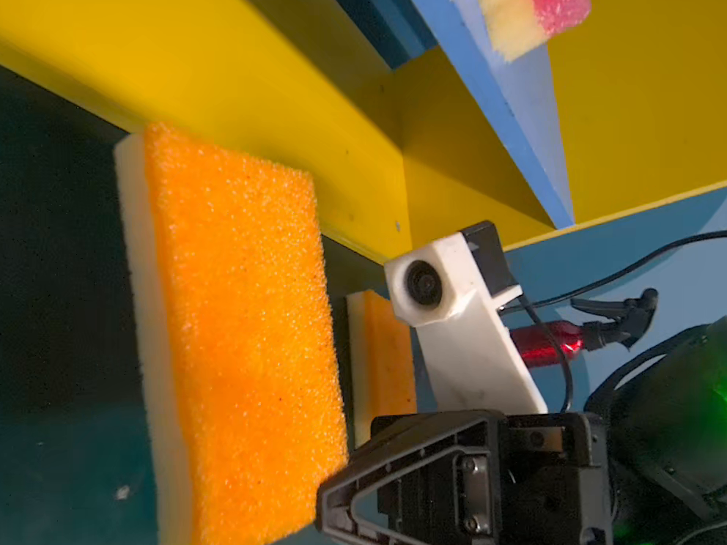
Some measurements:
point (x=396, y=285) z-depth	23.4 cm
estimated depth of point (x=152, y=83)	23.4 cm
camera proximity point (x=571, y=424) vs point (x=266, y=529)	Point (x=266, y=529)
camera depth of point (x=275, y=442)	14.7 cm
